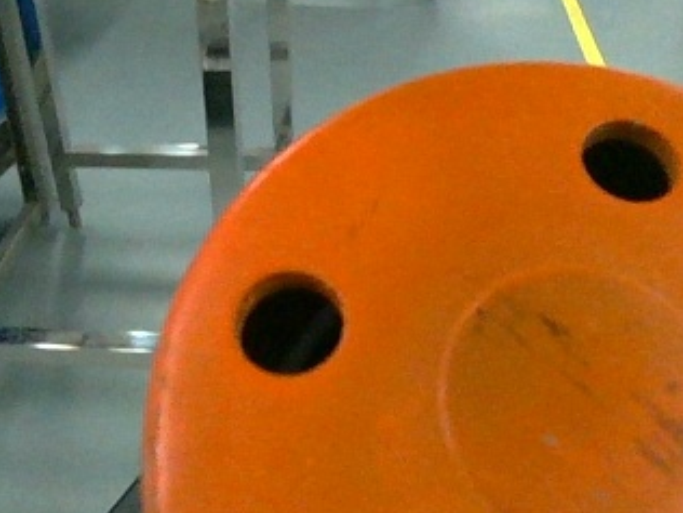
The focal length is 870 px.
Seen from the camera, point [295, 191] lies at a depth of 8.4 centimeters.
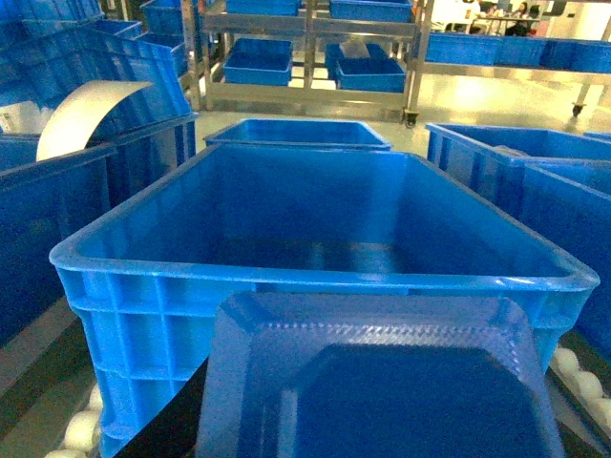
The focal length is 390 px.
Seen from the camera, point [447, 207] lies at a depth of 43.3 centimeters.
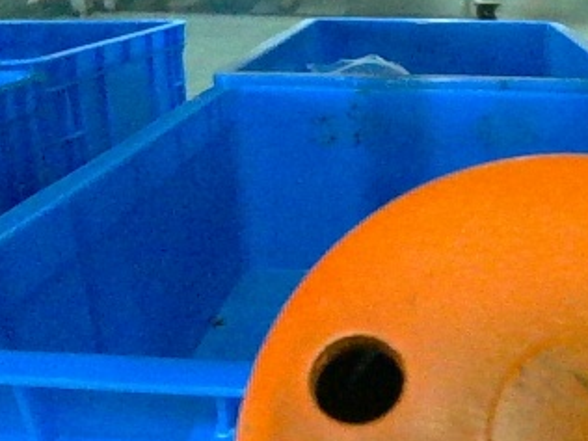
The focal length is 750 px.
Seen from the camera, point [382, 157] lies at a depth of 59.5 centimeters.
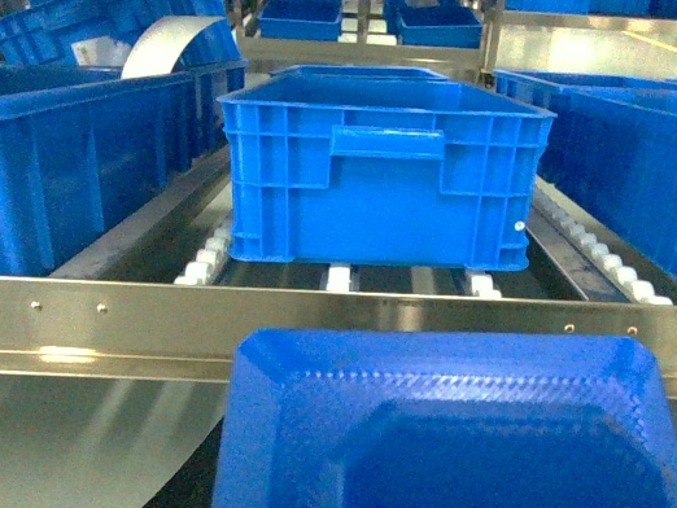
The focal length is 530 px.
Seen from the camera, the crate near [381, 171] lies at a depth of 49.3 centimeters.
